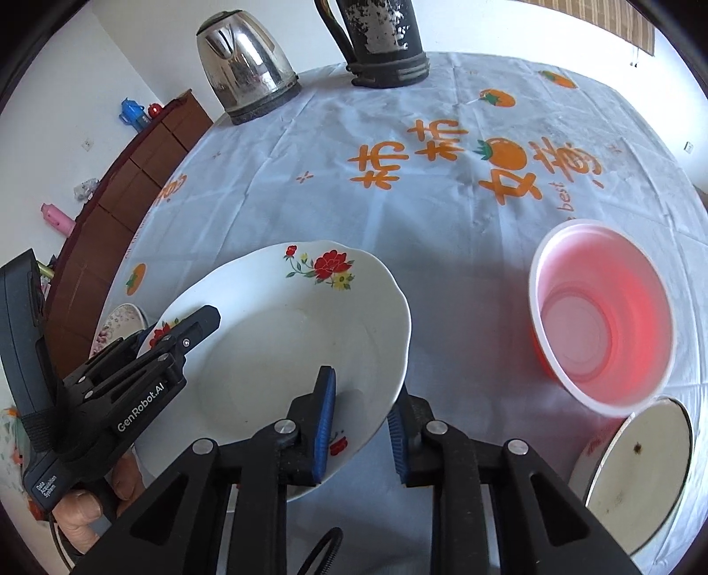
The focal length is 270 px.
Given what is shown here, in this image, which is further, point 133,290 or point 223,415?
point 133,290

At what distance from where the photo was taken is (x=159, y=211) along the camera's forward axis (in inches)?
14.27

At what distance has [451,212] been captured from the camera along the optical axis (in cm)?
20.2

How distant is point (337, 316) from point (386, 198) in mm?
125

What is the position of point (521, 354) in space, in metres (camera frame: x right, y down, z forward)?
(0.105, 0.032, 0.149)

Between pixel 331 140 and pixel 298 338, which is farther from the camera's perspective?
pixel 331 140

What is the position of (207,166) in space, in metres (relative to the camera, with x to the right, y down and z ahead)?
(-0.251, -0.232, 0.365)

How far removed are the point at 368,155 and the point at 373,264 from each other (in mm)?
170

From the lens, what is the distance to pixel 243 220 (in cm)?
26.8

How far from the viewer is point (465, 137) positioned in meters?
0.234

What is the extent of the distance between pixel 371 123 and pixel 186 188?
314mm

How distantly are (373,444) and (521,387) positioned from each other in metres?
0.099

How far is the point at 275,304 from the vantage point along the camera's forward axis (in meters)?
0.185

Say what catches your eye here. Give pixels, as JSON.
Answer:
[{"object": "white enamel dish", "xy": [637, 473]}, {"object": "red plastic bowl", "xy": [602, 323]}]

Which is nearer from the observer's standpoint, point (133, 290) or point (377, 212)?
point (377, 212)

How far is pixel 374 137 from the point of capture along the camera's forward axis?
0.875 feet

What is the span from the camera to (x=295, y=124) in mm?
333

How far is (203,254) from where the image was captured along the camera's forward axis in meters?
0.267
